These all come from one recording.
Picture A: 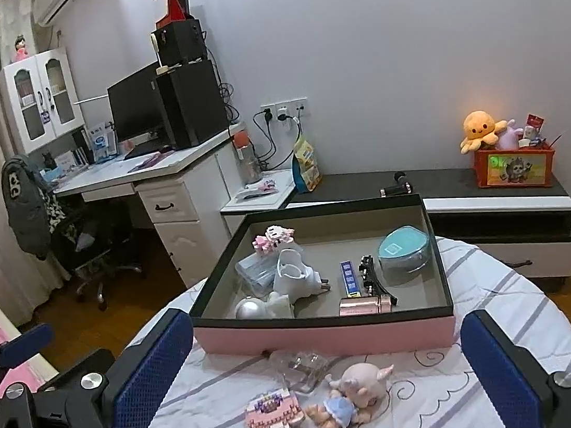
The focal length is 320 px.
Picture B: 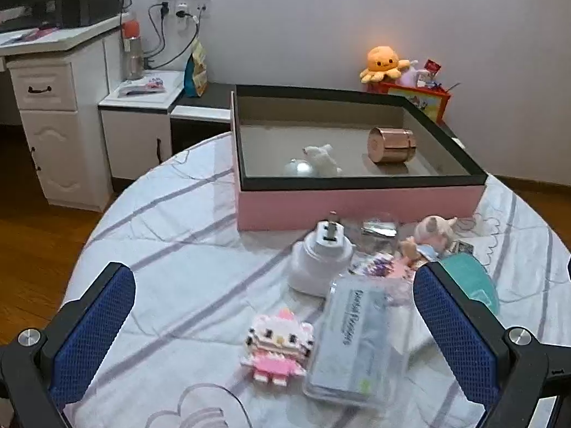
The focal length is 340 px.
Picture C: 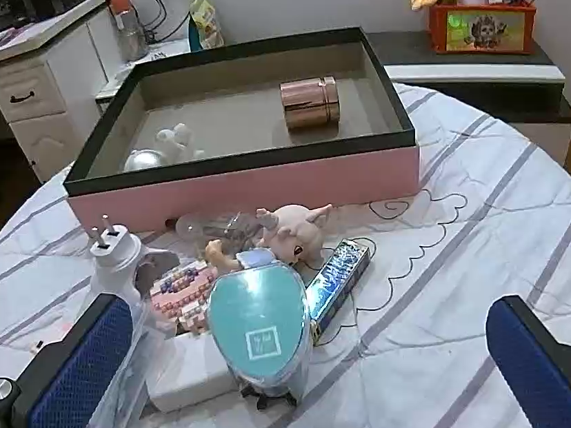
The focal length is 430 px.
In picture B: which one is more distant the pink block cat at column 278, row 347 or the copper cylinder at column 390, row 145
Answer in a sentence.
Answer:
Looking at the pink block cat at column 278, row 347 and the copper cylinder at column 390, row 145, the one further back is the copper cylinder.
